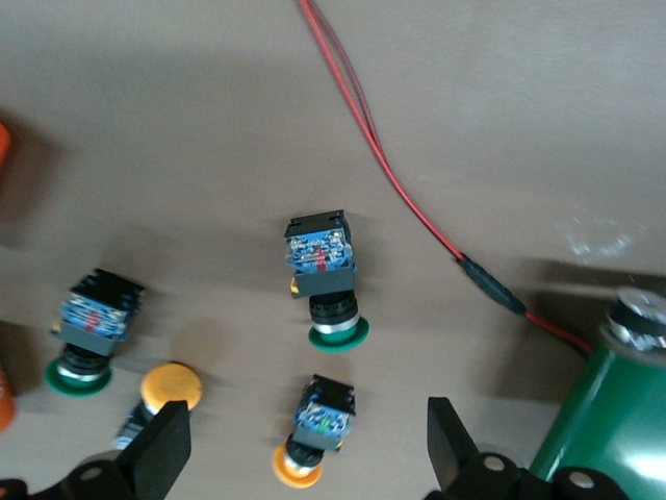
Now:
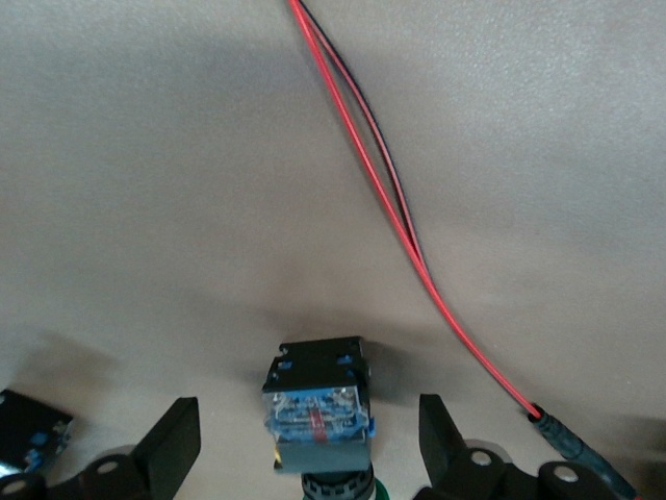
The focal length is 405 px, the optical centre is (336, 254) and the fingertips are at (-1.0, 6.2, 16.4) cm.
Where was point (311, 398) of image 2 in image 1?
[315, 239]
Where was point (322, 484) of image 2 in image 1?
[324, 304]
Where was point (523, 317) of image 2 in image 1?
[448, 189]
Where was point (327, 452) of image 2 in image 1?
[327, 276]
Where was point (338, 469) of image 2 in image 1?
[334, 290]
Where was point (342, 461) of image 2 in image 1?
[337, 283]
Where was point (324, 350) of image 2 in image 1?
[320, 217]
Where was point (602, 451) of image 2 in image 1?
[505, 283]
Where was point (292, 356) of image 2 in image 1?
[300, 221]
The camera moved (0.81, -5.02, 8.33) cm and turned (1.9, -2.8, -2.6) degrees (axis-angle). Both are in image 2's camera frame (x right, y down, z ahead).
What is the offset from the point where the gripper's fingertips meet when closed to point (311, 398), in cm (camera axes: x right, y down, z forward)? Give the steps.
Match in image 1: (315, 239)
Lens distortion: small
Corrected for the turn = (315, 239) rotated by (-1.9, 2.8, 2.6) degrees = (335, 252)
Parallax in y = 252 - 398 = -146 px
Pixels from centre = 252 - 254 = -2 px
Depth = (focal length * move down - pixels from centre * move ahead) / parallax = (405 * (-5.02) - (-2) * 8.33) / (-146) = (-2033.1 - (-16.66)) / (-146) = -2016.44 / (-146) = 13.8 cm
Right of the camera = (x - centre x) * depth / focal length = (311 - 336) * 13.8 / 405 = -0.9 cm
Down from the camera = (y - centre y) * depth / focal length = (398 - 254) * 13.8 / 405 = 4.9 cm
From the fingertips = (right, down, depth) - fingertips = (-0.9, 4.9, 13.8) - (-1.0, 6.2, 16.4) = (0.1, -1.3, -2.6) cm
Is that point where the fingertips would close? maybe
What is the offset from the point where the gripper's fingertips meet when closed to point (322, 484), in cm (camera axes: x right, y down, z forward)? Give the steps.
Match in image 1: (324, 304)
Lens distortion: small
Corrected for the turn = (324, 304) rotated by (-1.9, 2.8, 2.6) degrees = (341, 318)
Parallax in y = 318 - 484 = -166 px
Pixels from centre = 318 - 254 = 64 px
Depth = (focal length * move down - pixels from centre * move ahead) / parallax = (405 * (-5.02) - 64 * 8.33) / (-166) = (-2033.1 - 533.12) / (-166) = -2566.22 / (-166) = 15.5 cm
Right of the camera = (x - centre x) * depth / focal length = (322 - 336) * 15.5 / 405 = -0.5 cm
Down from the camera = (y - centre y) * depth / focal length = (484 - 254) * 15.5 / 405 = 8.8 cm
From the fingertips = (right, down, depth) - fingertips = (-0.5, 8.8, 15.5) - (-1.0, 6.2, 16.4) = (0.5, 2.6, -0.9) cm
Is that point where the fingertips would close? no
